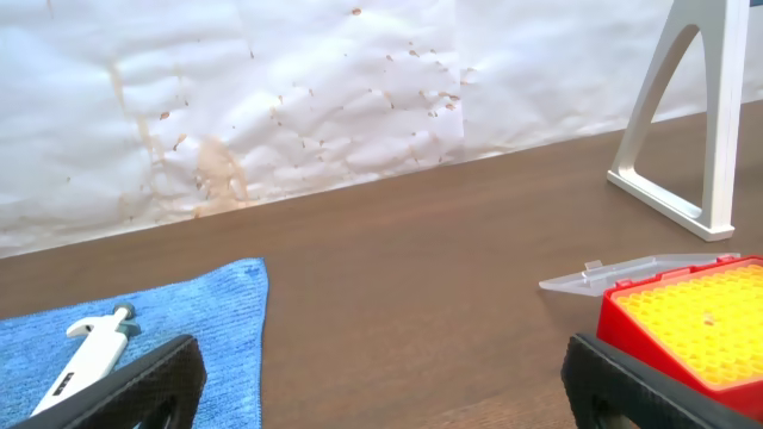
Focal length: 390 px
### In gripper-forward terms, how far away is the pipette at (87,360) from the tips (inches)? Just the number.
5.7

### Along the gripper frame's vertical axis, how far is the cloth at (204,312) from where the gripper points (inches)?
down 7.3

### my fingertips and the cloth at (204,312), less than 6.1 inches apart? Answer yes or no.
No.

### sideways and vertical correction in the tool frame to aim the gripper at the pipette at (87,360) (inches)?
left 9.8, then down 6.9

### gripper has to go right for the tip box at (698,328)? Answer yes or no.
Yes.

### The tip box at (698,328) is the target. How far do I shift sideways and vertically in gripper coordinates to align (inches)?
right 7.5, then down 3.6

